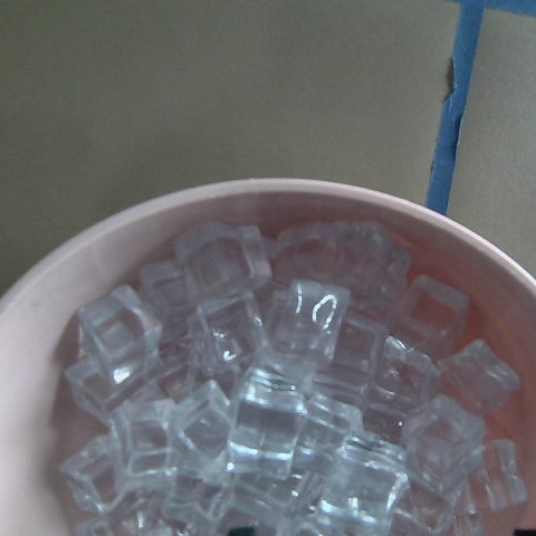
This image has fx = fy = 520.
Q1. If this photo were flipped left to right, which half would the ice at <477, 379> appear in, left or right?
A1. left

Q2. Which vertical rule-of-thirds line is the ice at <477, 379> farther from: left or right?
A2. left

